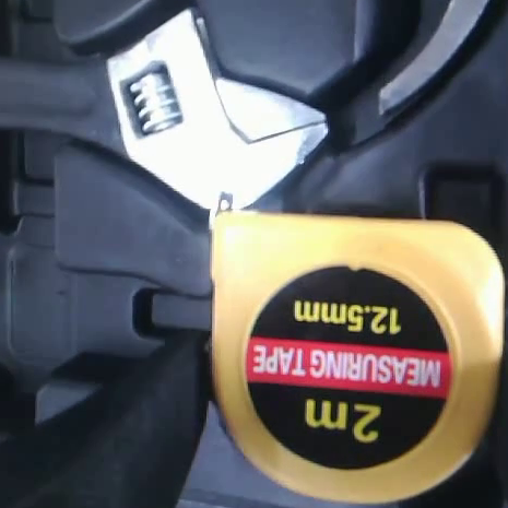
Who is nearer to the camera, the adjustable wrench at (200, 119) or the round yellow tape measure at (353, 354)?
The round yellow tape measure

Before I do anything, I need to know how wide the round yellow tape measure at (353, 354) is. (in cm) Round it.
Approx. 5 centimetres

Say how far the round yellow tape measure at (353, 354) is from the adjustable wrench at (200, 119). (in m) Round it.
Approx. 0.08 metres

